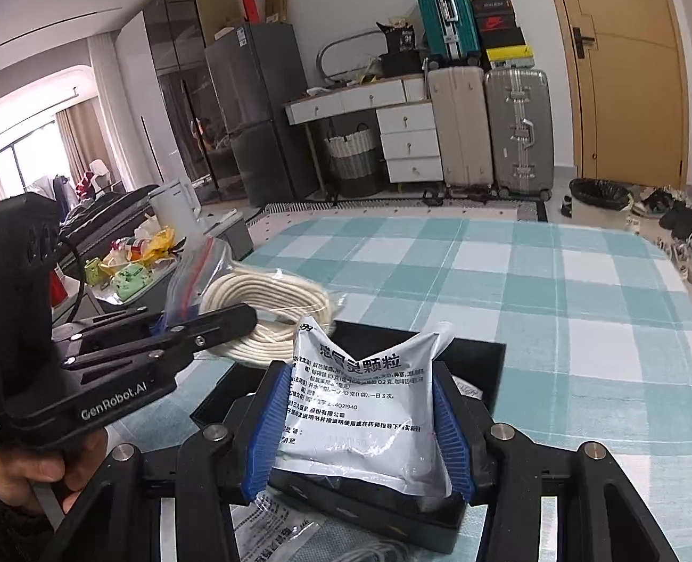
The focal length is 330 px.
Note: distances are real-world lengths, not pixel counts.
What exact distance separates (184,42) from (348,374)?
10.163ft

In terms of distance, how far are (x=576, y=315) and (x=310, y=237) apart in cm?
45.0

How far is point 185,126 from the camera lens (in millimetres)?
2565

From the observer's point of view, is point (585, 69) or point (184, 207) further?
point (585, 69)

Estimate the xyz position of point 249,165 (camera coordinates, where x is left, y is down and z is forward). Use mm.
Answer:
(762, -909, 2380)

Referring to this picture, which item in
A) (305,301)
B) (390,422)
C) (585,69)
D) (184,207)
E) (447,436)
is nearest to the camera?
(447,436)

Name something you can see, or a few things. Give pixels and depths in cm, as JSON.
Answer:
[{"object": "silver packet", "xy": [364, 401], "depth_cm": 11.7}]

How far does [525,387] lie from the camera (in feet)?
0.755

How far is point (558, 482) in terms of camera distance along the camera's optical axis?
0.058 m

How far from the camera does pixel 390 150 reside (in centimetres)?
186.0

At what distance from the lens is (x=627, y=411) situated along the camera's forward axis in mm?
172

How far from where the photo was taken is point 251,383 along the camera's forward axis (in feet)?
0.759

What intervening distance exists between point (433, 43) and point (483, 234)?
61.19 inches

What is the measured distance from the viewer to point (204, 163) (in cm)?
279.1

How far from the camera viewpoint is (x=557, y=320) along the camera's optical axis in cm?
28.0

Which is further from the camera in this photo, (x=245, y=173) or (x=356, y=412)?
(x=245, y=173)

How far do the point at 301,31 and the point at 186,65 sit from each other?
3.432 feet

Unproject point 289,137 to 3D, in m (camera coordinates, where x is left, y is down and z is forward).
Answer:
(0.405, -1.024, 2.148)
